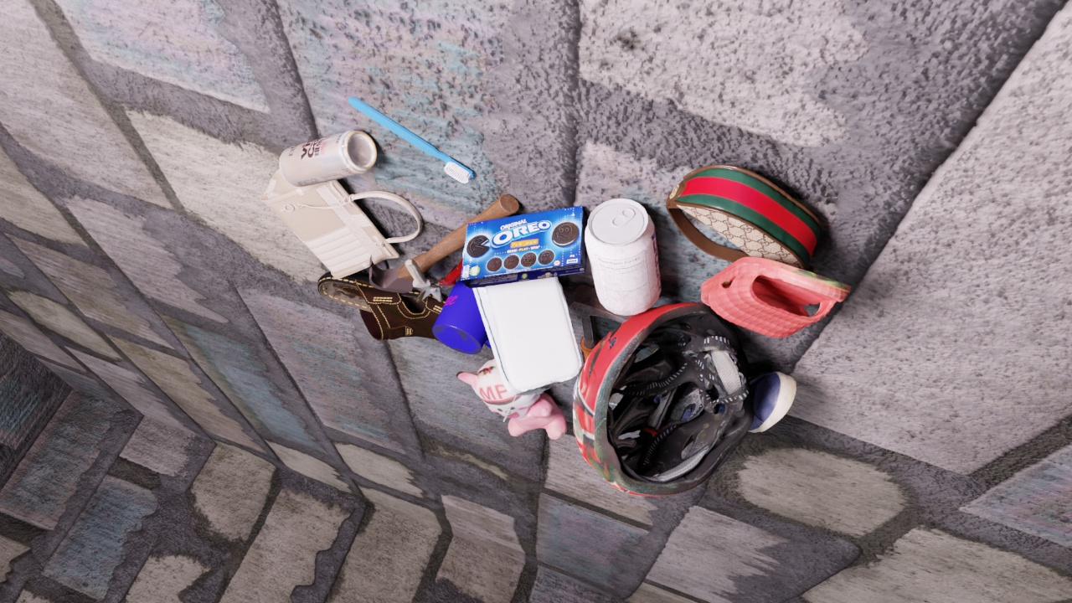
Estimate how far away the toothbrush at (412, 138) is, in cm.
90.0
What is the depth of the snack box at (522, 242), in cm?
90.7
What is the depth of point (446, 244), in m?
1.028
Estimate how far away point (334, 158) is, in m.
0.933
